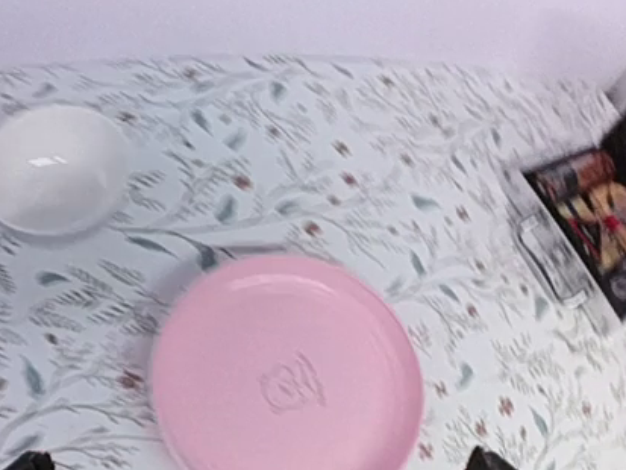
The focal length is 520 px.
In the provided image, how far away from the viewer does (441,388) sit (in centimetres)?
40.5

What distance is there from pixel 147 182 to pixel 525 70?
23.50 inches

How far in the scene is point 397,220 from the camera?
1.595 ft

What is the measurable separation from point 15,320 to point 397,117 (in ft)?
1.446

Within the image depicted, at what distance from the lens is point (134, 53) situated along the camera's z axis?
49.0 cm

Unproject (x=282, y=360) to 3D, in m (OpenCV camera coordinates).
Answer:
(-0.021, 0.091, 0.370)

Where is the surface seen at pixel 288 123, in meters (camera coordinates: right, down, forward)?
(-0.024, -0.112, 0.511)

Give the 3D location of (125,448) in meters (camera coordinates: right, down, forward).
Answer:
(-0.121, 0.142, 0.306)

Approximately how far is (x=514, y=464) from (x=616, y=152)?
17.56 inches

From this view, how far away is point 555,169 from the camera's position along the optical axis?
556mm

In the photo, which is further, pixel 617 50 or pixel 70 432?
pixel 617 50

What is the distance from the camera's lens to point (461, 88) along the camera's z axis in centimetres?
64.9

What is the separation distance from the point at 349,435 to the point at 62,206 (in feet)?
0.903

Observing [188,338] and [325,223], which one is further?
[325,223]

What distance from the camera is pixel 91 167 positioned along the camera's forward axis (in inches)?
14.79

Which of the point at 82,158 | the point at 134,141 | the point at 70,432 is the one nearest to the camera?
the point at 70,432

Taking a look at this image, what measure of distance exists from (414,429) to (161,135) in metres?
0.330

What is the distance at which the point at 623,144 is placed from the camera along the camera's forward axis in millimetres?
600

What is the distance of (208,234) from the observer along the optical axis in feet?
1.359

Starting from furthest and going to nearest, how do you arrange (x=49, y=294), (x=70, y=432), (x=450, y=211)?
(x=450, y=211)
(x=49, y=294)
(x=70, y=432)

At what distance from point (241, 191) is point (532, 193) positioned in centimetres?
31.2

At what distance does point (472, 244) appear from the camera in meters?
0.500

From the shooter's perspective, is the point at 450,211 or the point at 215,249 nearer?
the point at 215,249
